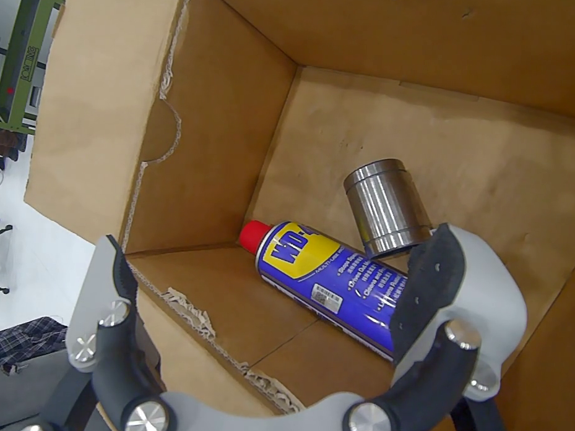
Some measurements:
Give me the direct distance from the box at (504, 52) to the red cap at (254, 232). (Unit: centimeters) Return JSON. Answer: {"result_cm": 23.2}
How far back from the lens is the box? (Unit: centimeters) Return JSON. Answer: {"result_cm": 15.4}
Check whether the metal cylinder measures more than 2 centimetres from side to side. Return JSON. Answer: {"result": true}
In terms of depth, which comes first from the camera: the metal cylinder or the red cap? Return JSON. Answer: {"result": "metal cylinder"}
